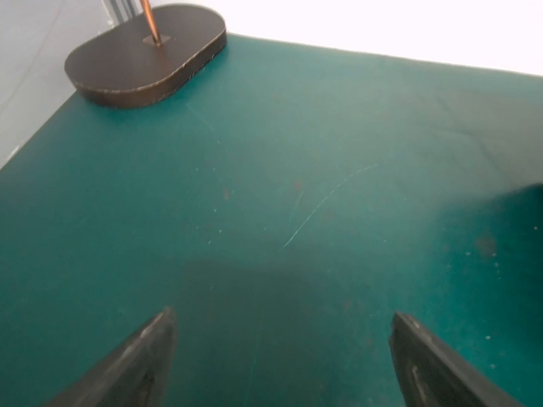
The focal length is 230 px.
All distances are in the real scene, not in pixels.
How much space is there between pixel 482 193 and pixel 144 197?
300 millimetres

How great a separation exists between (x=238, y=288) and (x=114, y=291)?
0.078m

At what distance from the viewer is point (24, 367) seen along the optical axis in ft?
0.433

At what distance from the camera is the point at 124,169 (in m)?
0.208

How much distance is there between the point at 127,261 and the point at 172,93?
0.190 m

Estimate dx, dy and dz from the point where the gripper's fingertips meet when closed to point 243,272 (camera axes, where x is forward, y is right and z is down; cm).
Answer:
(6.4, -2.5, -0.4)

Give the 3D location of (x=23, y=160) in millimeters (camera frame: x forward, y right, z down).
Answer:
(212, -215, -35)

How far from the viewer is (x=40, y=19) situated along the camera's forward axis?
27.7cm

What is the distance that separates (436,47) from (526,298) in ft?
1.106

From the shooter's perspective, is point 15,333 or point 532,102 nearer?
point 15,333

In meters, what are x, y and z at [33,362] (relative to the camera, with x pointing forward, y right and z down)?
(0.133, -0.129, 0.081)

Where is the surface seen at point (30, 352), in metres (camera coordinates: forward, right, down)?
(0.136, -0.133, 0.077)

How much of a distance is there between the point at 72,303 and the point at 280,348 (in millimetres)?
131

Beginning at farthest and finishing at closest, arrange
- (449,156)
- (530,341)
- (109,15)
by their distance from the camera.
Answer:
(109,15) → (449,156) → (530,341)

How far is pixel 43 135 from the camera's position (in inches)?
9.01

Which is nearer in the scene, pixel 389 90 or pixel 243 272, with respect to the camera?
pixel 243 272

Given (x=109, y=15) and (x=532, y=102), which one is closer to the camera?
(x=532, y=102)

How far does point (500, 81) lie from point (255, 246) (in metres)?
0.419

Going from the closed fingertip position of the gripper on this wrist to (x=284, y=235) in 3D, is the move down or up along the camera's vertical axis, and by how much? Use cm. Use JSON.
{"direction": "up", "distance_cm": 2.6}

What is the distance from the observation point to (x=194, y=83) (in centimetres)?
28.3

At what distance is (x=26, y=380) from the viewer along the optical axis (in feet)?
0.423

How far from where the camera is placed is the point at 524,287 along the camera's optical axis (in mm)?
155

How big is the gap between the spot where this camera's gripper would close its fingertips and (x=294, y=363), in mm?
53

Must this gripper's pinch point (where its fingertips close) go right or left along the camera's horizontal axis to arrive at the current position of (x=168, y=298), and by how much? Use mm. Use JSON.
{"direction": "left", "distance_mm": 71}

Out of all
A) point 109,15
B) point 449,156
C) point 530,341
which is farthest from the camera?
point 109,15

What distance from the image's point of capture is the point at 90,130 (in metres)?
0.234

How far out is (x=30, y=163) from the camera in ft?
0.689
